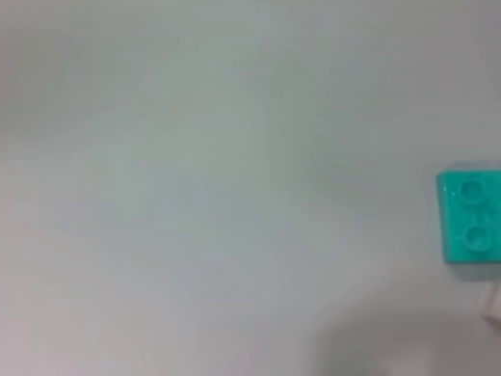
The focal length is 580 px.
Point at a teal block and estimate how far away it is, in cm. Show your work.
Location: (469, 215)
Edge pixels: (468, 170), (468, 264)
Size in the image = 264 - 170 = 94 px
Physical size ≈ 3.2 cm
Distance from the camera = focal length · physical size / size in the image = 580 · 3.2 / 94 = 19.7 cm
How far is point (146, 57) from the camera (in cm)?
24.0
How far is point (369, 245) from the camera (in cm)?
21.2
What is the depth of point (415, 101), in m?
0.222
